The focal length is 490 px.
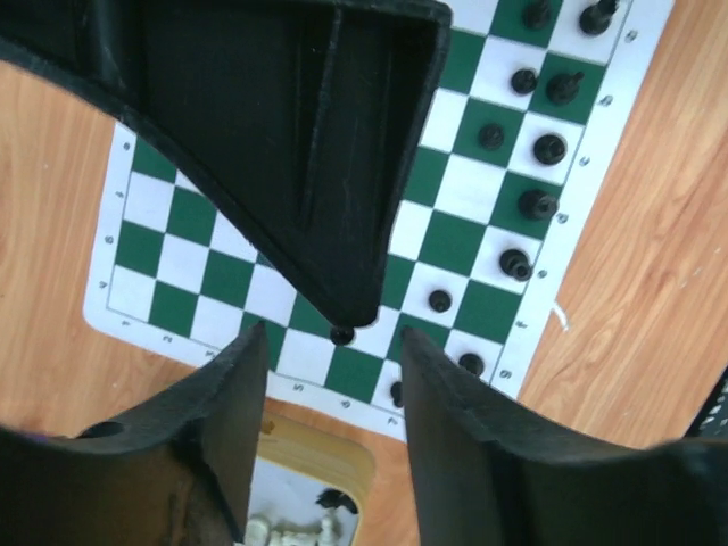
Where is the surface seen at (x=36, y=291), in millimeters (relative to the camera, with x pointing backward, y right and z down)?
(-389, -270, 15)

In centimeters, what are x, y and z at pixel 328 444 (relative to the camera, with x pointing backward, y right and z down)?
(-35.7, -2.7, 12.5)

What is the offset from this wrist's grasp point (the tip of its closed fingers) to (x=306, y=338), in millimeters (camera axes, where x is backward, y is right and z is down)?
(-210, -33, 29)

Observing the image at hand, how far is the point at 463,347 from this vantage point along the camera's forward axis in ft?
1.128

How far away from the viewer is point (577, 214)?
12.53 inches

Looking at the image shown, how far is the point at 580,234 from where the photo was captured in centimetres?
32.0

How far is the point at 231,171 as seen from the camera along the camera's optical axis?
4.04 inches

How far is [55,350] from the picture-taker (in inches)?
15.61

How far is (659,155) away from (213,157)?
29.9 centimetres

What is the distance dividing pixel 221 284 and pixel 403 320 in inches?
5.39

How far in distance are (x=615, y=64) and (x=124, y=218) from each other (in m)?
0.350

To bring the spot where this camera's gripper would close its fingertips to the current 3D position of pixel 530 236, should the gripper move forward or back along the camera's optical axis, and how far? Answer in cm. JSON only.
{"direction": "forward", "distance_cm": 17.6}

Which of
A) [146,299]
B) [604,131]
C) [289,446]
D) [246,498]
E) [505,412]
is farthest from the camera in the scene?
[146,299]

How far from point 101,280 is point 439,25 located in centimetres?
36.3

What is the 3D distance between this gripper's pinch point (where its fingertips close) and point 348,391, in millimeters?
224

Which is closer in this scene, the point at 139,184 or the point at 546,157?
the point at 546,157

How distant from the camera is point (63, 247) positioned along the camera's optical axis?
0.379m

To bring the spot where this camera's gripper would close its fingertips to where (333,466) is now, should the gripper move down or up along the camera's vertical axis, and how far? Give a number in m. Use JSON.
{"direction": "down", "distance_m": 0.113}

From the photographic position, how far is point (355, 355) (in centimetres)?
35.6

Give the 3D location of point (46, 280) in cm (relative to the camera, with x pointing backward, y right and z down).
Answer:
(-38.6, -26.0, 0.6)

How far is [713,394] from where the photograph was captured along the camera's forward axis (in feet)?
1.071

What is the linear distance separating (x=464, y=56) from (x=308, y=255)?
246mm

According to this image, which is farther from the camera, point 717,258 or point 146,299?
point 146,299

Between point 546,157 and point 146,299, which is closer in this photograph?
point 546,157

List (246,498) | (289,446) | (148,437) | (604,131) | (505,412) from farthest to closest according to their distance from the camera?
(289,446) → (604,131) → (246,498) → (505,412) → (148,437)

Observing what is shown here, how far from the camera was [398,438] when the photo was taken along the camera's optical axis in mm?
362
